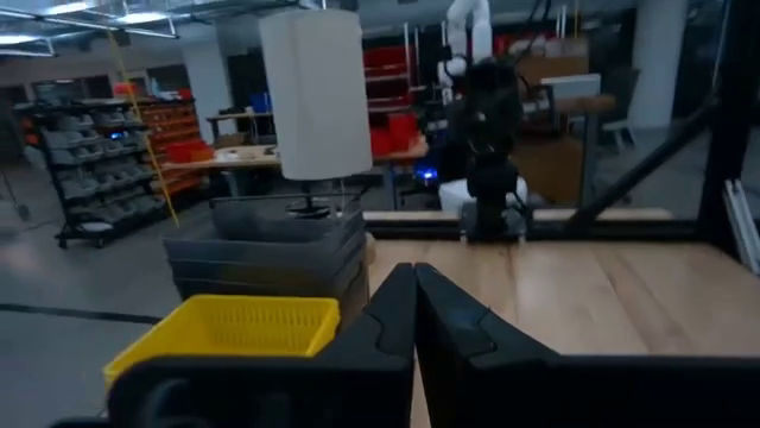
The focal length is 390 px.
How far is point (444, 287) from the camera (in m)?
0.088
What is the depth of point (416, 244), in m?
0.786
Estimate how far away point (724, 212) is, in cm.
61.8
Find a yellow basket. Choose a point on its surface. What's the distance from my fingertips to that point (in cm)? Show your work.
Where the fingertips would meet: at (418, 284), depth ≈ 11.0 cm
Yellow basket: at (246, 326), depth ≈ 39.6 cm
Ahead = object depth − fingertip depth = 39.6 − 11.0 = 28.6 cm
Right of the fingertips ≈ -15.1 cm
Down from the fingertips ≈ 9.3 cm
Distance = √(ahead² + right² + down²) = √(28.6² + (-15.1)² + 9.3²) = 33.7 cm
